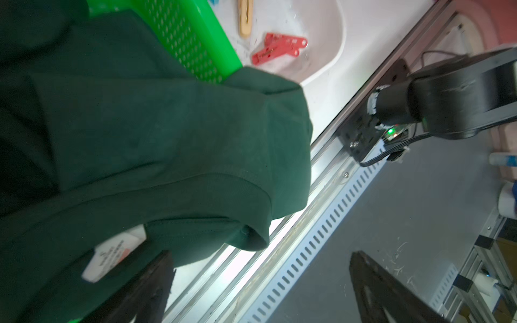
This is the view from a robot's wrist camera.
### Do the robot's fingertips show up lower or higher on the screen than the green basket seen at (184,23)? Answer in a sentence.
The robot's fingertips are lower in the photo.

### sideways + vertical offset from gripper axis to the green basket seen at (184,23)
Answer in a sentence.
To line the gripper up with the green basket seen at (184,23) in its own frame, it should move 6.4 cm to the left and 11.5 cm up.

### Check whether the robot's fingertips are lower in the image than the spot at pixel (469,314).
No.

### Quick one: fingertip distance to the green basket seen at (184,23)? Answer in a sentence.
The green basket seen at (184,23) lies roughly 17.9 cm from the fingertips.

